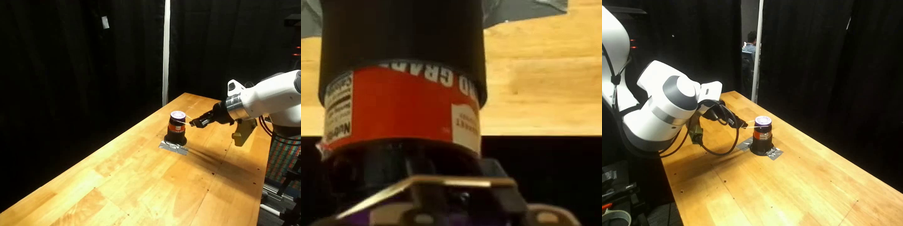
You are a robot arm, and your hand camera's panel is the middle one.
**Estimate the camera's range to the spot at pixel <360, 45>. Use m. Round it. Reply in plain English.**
That's 0.24 metres.

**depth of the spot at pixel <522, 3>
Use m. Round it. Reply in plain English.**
It's 0.32 metres away.

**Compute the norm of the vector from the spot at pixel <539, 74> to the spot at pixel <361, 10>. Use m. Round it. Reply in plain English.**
Close to 0.19 metres.

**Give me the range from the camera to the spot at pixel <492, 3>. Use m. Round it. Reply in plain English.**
I'd estimate 0.31 metres.

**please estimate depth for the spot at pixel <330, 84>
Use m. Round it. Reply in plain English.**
Depth: 0.25 metres.

